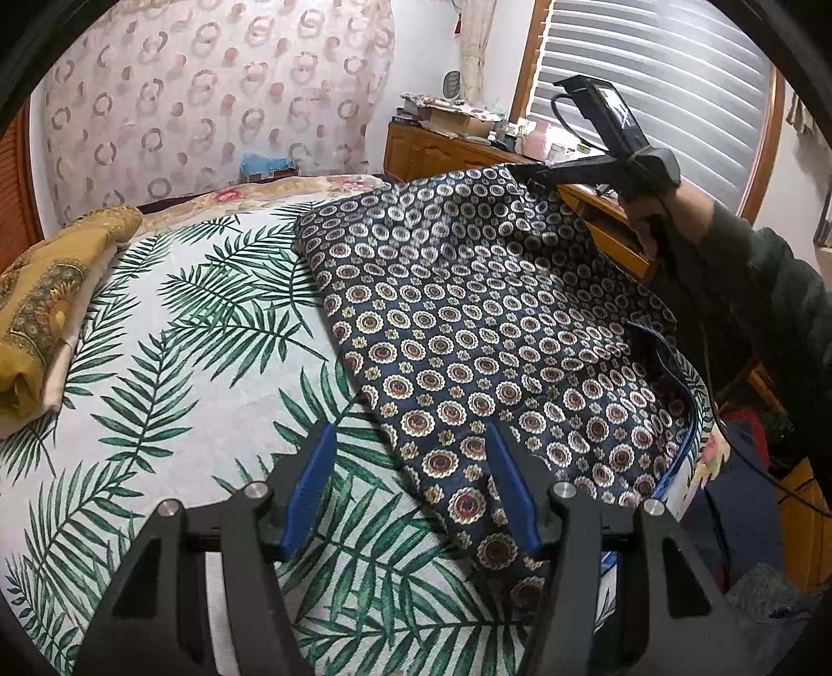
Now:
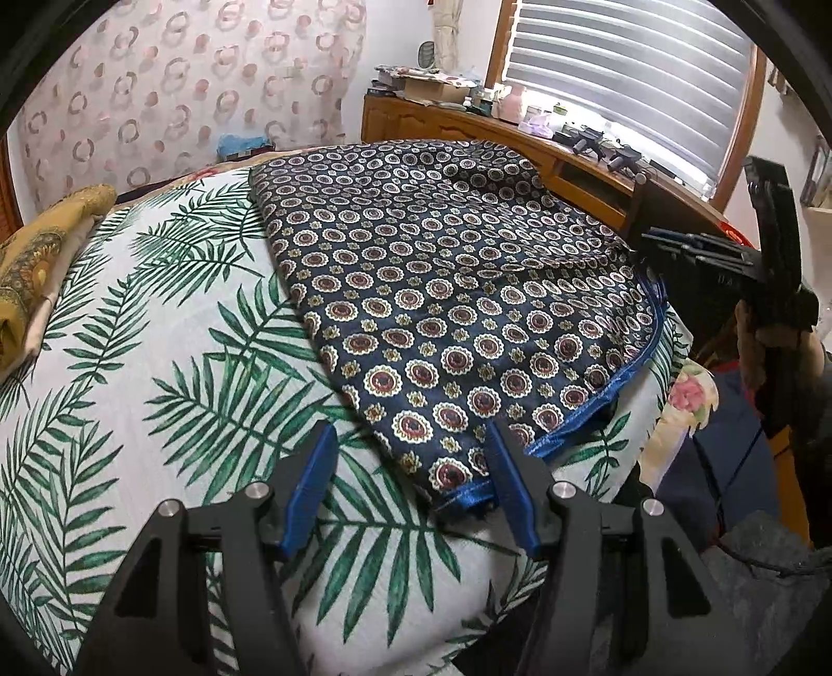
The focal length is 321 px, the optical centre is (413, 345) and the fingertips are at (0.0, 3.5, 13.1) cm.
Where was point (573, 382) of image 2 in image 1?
[627, 489]
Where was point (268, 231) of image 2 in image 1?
[318, 286]
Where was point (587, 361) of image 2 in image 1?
[637, 471]
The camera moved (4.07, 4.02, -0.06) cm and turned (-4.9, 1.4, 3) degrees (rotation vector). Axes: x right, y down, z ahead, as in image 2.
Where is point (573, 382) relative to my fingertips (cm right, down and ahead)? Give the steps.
In image 1: (627, 489)
Lens distortion: too large to triangulate
Depth by eye ~ 15.0 cm
Right of the camera ~ 8.3 cm
Down from the camera ~ 1.9 cm
From the fingertips = (right, down, depth) - fingertips = (8.3, 1.9, 15.0) - (0.0, 3.5, 13.1) = (8.3, -1.6, 1.9) cm
Would the fingertips close on that exact spot? no
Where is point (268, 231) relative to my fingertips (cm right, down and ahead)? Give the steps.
In image 1: (318, 286)
Lens distortion: too large to triangulate
Depth by eye ~ 21.4 cm
Right of the camera ~ -11.0 cm
Down from the camera ~ -8.7 cm
From the fingertips = (right, down, depth) - fingertips = (-11.0, -8.7, 21.4) - (0.0, 3.5, 13.1) = (-11.0, -12.2, 8.3) cm
Would the fingertips close on that exact spot? no
